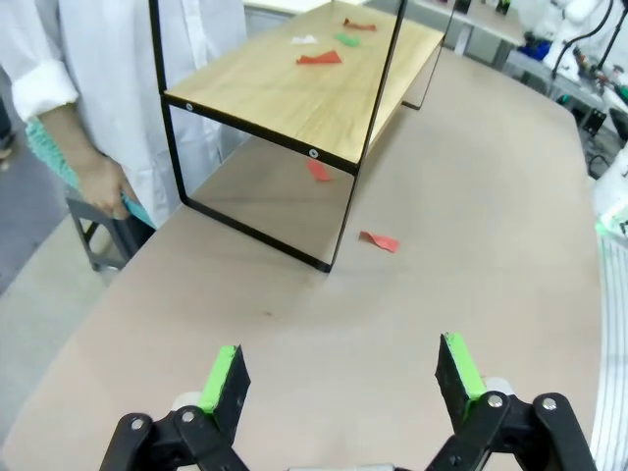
Operator: Where along the depth axis is pixel (345, 199), counting from the camera? Measure in cm.
Robot: Measured from the camera, pixel (345, 199) is 46.1 cm away.
Operator: Is pixel (482, 41) set back farther from the camera than pixel (302, 311)?
Robot: Yes
Operator: How far does the camera sit from pixel (545, 40)? Measure in cm.
Robot: The camera sees pixel (545, 40) at a depth of 150.7 cm.
